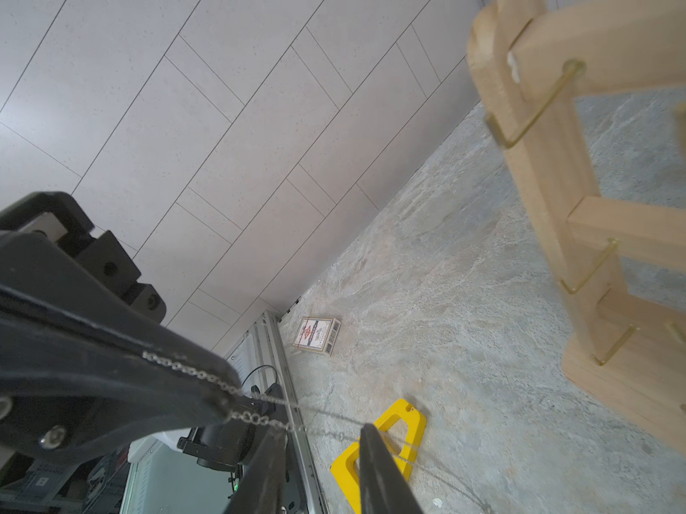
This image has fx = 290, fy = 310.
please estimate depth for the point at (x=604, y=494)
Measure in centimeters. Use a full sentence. Seen from the camera, the point at (x=604, y=494) lies at a depth of 22.6 cm.
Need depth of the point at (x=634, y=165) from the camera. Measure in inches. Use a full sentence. The camera is separated from the point at (x=634, y=165) by 13.7 in.
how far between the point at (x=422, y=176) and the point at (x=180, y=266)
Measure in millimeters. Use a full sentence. The vector from the point at (x=422, y=176) to the point at (x=180, y=266) has a length of 534 mm.
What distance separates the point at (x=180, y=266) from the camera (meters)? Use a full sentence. The z-distance from the camera to the point at (x=180, y=266) is 0.600 m.
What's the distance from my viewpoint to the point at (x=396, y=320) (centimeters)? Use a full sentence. From the lens, the point at (x=396, y=320) is about 44.1 cm away.
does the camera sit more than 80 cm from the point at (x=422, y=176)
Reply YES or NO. NO
